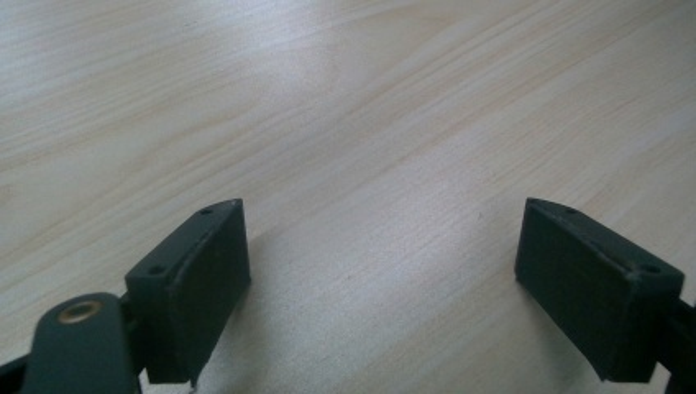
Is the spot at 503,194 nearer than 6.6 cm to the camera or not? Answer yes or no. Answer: No
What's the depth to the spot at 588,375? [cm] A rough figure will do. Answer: 10
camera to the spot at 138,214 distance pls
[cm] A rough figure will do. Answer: 12
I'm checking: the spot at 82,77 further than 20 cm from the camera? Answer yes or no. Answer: No
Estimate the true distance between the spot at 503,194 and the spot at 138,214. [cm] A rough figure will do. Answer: 12
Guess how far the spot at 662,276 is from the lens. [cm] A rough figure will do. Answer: 6
